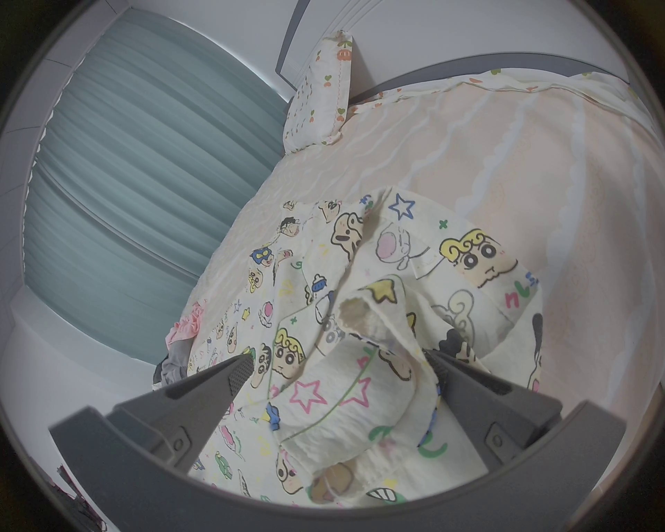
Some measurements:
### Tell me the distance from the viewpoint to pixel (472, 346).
7.8 centimeters

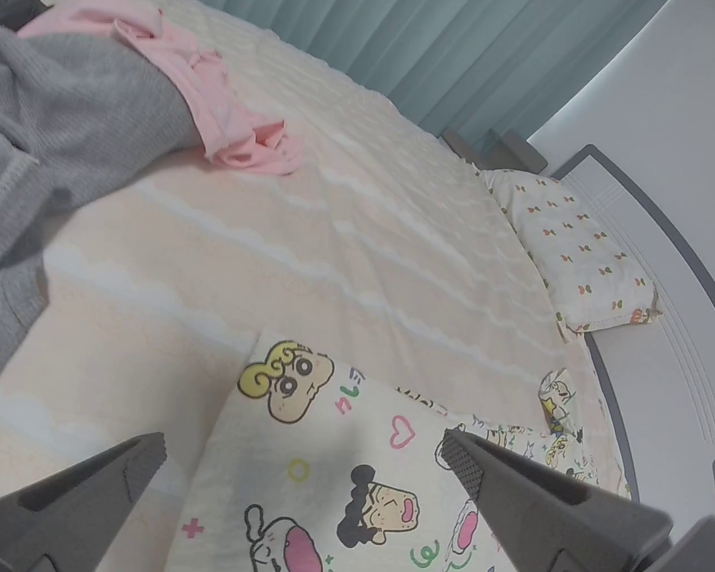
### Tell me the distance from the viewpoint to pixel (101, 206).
13.2 centimeters

